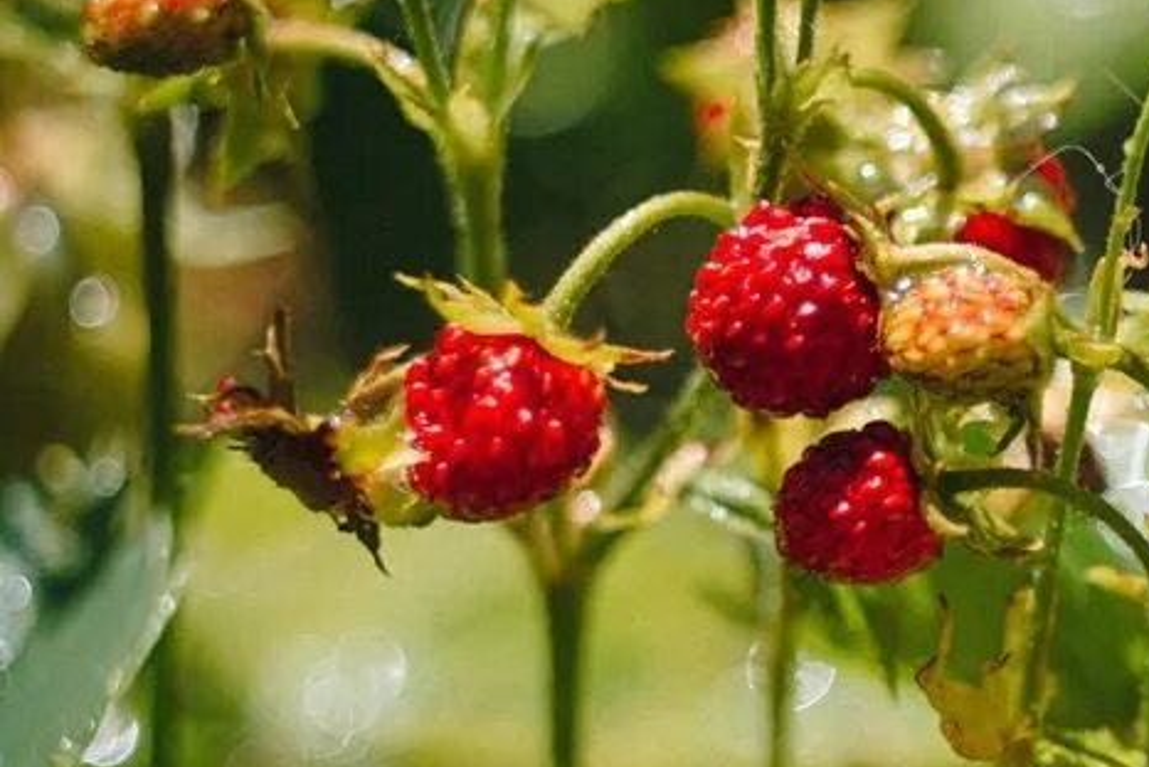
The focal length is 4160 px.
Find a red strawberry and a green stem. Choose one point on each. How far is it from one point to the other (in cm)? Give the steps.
Red strawberry: at (785, 311), depth ≈ 22.7 cm
Green stem: at (156, 484), depth ≈ 26.9 cm
Difference in the image plane ≈ 4.3 cm
Depth difference = 26.9 - 22.7 = 4.2 cm
Total distance = √(difference in the image plane² + depth difference²) = √(4.3² + 4.2²) = 6.0 cm
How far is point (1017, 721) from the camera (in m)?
0.238
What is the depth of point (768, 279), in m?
0.228
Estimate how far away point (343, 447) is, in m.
0.239
